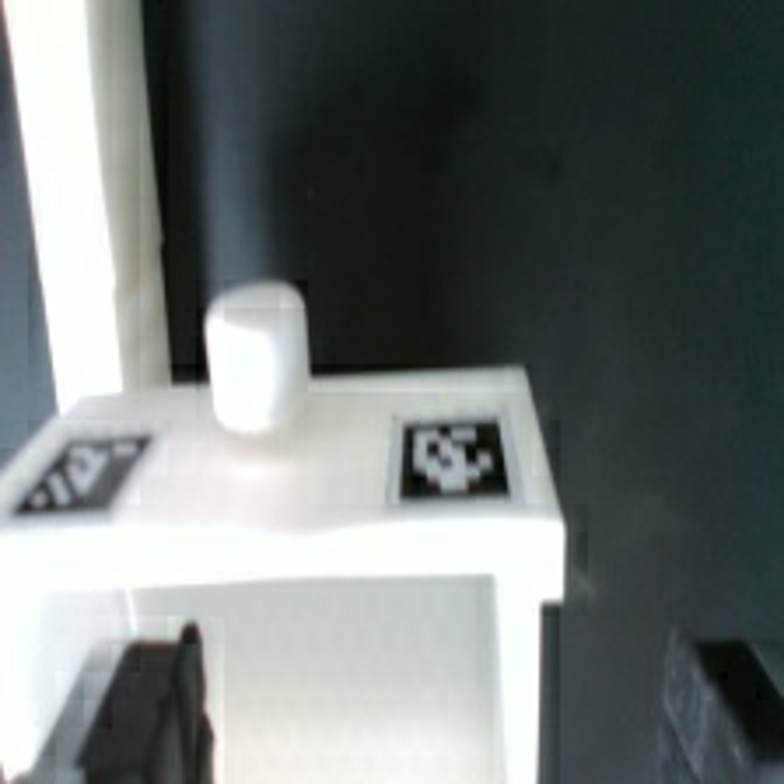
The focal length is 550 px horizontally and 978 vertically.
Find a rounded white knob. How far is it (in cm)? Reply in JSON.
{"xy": [257, 337], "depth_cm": 10.0}
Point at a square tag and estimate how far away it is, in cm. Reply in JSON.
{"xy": [85, 474], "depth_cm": 11.4}
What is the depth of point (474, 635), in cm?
14.8
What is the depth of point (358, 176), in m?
0.17
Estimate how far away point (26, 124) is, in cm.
14.8
